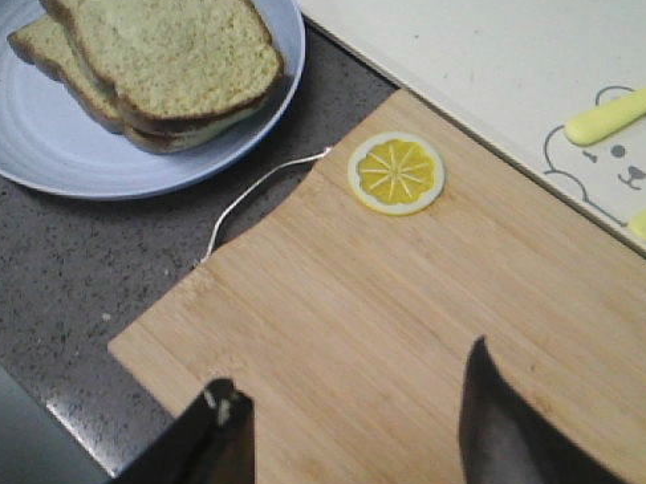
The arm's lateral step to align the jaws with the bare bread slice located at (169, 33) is 10.6cm to the left.
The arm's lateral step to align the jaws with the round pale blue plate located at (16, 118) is 21.1cm to the left.
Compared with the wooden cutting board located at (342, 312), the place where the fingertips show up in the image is lower.
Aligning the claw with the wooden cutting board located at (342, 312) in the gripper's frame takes 0.4cm to the left and 8.8cm down.
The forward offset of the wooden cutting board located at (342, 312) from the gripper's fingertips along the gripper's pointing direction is 21.9cm.
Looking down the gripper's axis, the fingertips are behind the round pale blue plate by 32.0cm.
